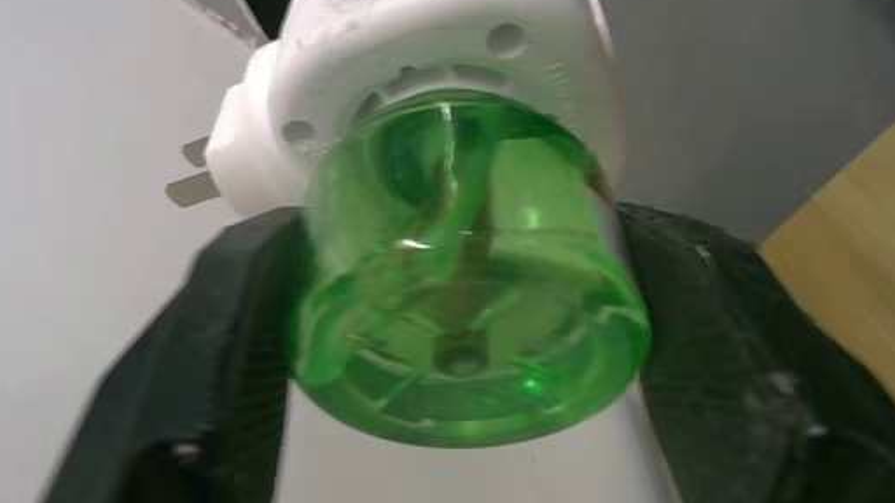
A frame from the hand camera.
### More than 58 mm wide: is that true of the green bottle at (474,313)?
Nope

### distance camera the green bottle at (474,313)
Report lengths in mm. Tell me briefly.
Roughly 82 mm from the viewpoint.

